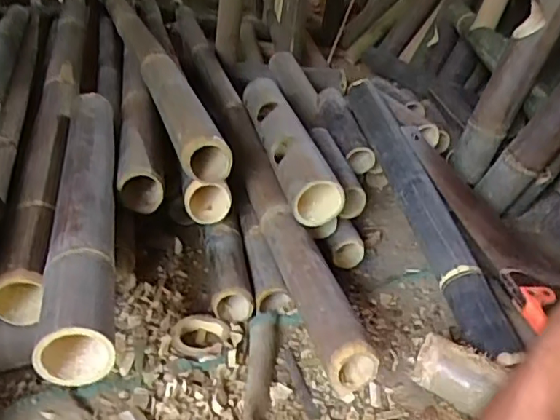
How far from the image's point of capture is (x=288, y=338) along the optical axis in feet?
2.45

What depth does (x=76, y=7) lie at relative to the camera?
5.907ft

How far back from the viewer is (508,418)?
13.67 inches

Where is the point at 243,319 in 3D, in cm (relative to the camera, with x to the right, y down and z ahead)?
(-4.9, 14.8, 76.9)

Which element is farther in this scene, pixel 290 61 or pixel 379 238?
pixel 290 61

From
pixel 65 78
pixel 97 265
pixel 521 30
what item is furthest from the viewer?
pixel 65 78

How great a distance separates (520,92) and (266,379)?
0.71m

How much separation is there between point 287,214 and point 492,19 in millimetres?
788

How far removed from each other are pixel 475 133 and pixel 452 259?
35.6cm

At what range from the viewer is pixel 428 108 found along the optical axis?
1304 mm

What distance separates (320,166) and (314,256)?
153 mm

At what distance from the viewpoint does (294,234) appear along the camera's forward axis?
77.5 cm

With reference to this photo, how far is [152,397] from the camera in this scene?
0.63 metres

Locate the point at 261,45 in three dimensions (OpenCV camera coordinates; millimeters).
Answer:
(-60, -529, 1824)

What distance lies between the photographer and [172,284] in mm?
827

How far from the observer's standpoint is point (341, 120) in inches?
44.10

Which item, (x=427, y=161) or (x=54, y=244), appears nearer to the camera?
(x=54, y=244)

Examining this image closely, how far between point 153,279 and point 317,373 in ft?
0.93

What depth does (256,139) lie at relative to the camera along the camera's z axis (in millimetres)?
1004

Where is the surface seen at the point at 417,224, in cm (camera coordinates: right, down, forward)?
(21.1, 2.2, 86.2)

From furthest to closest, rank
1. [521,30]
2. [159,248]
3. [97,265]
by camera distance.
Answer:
[521,30] > [159,248] > [97,265]

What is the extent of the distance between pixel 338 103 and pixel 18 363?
0.76 meters

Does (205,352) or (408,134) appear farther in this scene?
(408,134)
